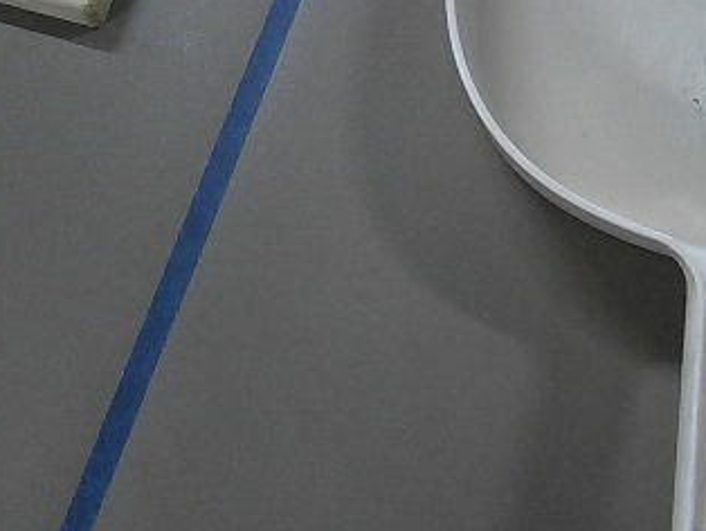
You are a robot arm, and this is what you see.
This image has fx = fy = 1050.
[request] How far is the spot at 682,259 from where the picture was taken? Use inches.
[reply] 12.6 in
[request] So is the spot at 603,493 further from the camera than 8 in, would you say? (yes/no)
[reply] yes
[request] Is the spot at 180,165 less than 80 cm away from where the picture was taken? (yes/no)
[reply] yes
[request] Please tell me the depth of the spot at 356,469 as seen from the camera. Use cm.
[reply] 37.0 cm
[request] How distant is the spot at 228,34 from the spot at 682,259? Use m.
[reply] 0.188 m
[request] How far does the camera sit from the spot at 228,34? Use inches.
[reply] 15.6 in
